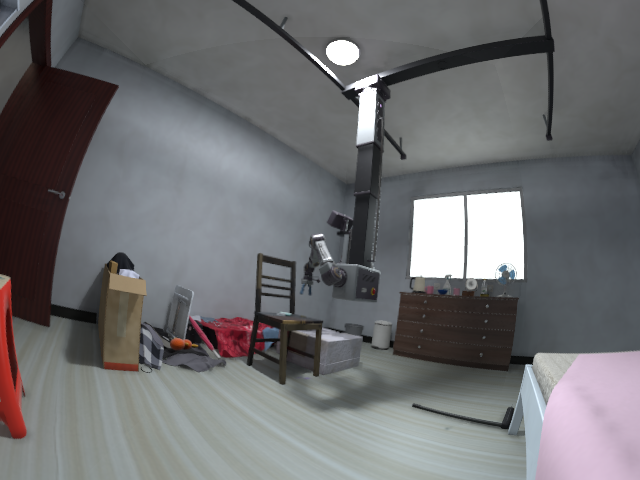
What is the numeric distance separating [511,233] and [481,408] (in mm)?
2356

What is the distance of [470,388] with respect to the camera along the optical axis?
1619 millimetres

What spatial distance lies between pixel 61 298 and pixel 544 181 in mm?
5434

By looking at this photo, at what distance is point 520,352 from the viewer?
2.223 metres

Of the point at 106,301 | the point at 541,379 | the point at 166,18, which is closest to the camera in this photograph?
the point at 541,379

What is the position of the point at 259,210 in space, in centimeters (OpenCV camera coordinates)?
(-75.9, -37.0, 317.4)

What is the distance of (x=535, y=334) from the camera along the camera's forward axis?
2.160 m

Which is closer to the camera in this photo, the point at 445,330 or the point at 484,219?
the point at 445,330

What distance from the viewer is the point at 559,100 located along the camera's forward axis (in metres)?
1.499

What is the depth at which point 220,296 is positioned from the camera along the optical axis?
271.9 centimetres

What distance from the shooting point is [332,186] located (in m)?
4.317

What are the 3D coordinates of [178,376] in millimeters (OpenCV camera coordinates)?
(-885, 854, 1295)

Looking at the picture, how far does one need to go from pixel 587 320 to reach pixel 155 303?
4.743 meters

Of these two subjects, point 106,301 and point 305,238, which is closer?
point 106,301

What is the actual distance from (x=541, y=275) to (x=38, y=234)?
487.8 centimetres

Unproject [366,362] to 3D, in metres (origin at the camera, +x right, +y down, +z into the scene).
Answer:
(0.484, 1.275, 2.459)

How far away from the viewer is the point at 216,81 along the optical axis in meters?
2.275

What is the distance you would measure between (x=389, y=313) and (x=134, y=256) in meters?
3.269

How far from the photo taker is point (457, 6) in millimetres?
1108

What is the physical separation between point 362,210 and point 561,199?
2.863m

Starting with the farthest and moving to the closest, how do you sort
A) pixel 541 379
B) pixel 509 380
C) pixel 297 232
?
pixel 297 232 → pixel 509 380 → pixel 541 379

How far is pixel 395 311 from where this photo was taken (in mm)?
3476

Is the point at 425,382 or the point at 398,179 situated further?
the point at 398,179
